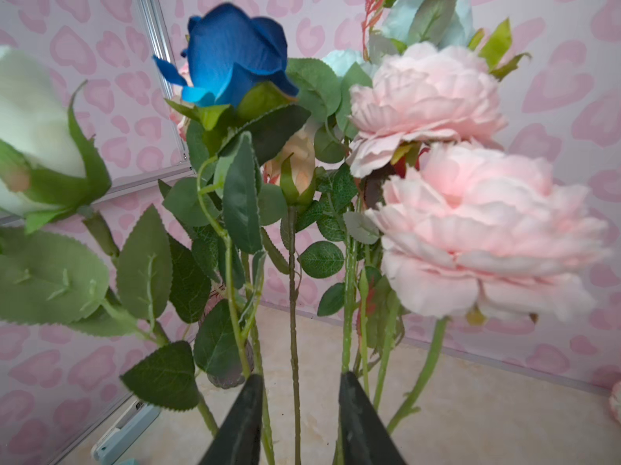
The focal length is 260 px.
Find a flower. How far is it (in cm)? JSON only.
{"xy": [491, 236], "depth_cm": 7.8}
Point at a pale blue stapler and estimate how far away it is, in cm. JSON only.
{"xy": [140, 415], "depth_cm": 48.9}
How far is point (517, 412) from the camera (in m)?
0.414
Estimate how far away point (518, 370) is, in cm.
48.4
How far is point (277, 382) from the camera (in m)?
0.538
